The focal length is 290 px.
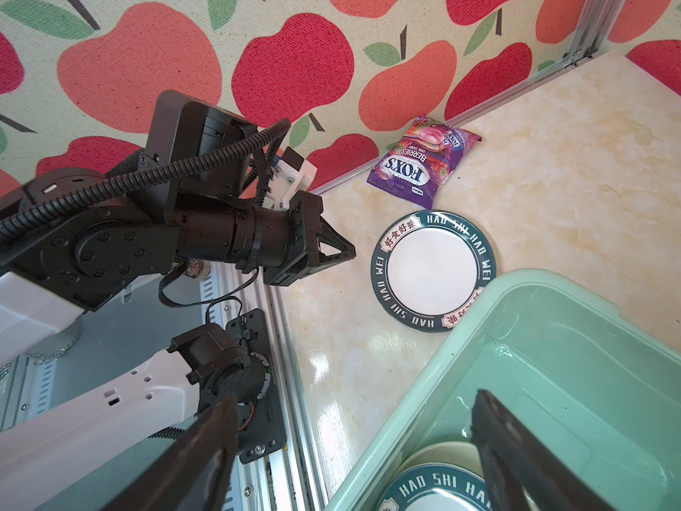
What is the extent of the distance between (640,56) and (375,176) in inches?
19.28

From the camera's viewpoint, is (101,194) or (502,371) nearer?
(101,194)

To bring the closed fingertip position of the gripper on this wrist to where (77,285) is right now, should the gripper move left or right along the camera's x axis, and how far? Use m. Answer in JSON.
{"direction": "left", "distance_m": 0.135}

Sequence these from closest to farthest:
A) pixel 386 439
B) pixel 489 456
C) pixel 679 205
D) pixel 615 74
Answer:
pixel 489 456 < pixel 386 439 < pixel 679 205 < pixel 615 74

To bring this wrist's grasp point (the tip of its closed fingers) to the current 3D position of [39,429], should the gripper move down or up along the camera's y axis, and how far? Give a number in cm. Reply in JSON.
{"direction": "down", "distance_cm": 6.7}

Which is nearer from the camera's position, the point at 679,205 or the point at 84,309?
the point at 84,309

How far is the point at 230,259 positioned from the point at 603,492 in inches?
17.12

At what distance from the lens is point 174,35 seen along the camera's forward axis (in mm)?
344

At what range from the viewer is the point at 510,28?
1.551 feet

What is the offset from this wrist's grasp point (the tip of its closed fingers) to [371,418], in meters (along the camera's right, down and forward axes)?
(0.039, 0.158, 0.297)

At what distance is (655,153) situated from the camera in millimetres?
405

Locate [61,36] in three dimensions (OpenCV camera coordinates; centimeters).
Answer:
(-30.5, -22.3, 31.8)

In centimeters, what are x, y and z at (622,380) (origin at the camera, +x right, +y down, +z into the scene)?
(24.1, 10.0, 23.8)

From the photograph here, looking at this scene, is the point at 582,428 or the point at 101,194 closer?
the point at 101,194

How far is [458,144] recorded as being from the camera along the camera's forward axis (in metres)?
0.478

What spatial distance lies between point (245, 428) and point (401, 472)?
22.6 cm

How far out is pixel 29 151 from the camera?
406mm

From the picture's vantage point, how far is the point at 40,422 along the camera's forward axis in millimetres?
219

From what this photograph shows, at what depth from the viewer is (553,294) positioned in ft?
0.713

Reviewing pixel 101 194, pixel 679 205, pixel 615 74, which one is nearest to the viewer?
pixel 101 194

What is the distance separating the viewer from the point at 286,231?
229 millimetres

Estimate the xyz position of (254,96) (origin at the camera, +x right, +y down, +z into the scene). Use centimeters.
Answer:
(-12.9, -22.5, 43.2)

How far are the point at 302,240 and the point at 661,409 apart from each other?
31.9 centimetres

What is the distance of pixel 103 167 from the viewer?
453 millimetres

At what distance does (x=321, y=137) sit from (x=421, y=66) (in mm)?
207

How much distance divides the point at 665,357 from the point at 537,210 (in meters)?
0.292

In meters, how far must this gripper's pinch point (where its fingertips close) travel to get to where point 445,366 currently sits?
0.142
